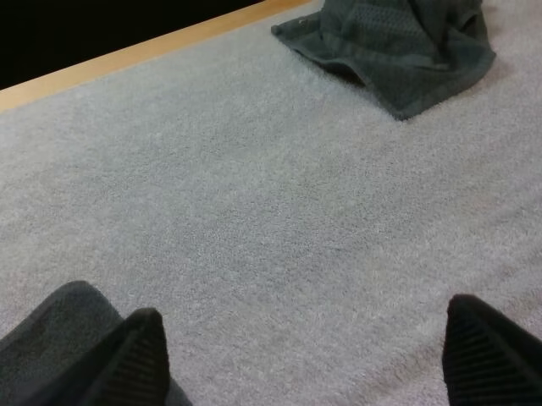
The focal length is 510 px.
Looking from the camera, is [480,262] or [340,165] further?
[340,165]

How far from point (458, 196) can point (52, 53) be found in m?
0.737

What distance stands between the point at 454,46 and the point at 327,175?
24.5 cm

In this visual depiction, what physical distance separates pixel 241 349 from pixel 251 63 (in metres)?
0.382

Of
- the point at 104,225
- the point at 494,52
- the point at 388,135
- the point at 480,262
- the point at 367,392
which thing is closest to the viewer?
the point at 367,392

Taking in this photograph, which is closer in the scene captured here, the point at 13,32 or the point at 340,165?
the point at 340,165

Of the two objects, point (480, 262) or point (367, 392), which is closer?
point (367, 392)

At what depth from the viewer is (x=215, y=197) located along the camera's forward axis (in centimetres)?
46.8

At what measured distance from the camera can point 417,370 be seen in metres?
0.336

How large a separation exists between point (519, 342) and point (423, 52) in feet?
1.743

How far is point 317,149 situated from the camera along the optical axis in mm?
502

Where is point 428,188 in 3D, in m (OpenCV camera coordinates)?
(0.127, -0.021, 0.452)

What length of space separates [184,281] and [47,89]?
366mm

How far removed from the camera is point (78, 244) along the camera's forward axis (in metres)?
0.440

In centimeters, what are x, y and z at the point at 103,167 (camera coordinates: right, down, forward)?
(-17.6, -4.4, 51.0)

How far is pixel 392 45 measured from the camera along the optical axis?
555mm

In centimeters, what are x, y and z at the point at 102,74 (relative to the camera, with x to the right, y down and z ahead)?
(-22.2, -17.0, 63.9)

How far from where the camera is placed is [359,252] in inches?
16.10

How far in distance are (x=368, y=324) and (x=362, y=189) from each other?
0.453 ft

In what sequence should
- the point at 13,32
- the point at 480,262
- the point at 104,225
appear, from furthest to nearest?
the point at 13,32 > the point at 104,225 > the point at 480,262

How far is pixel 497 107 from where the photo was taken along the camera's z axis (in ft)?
1.709

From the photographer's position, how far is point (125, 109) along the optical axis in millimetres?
579

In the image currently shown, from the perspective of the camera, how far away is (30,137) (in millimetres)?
556
